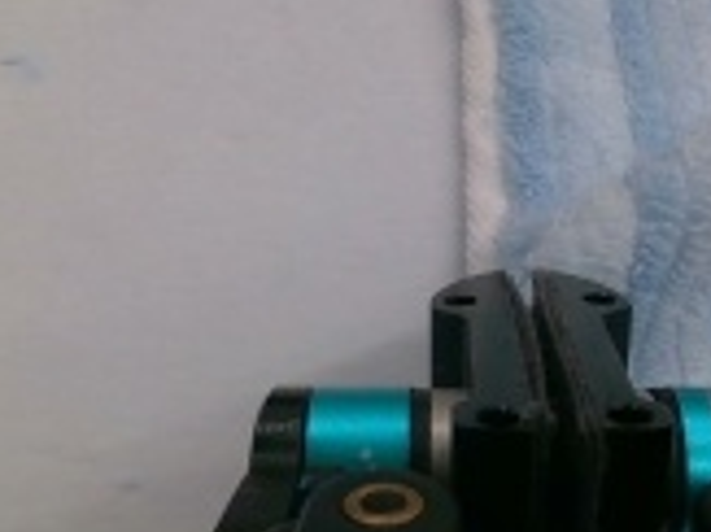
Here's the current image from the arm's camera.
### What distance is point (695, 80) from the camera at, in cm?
15.1 cm.

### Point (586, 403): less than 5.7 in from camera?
Yes

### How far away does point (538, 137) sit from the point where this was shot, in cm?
Depth: 14.5 cm.

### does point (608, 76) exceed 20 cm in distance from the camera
No

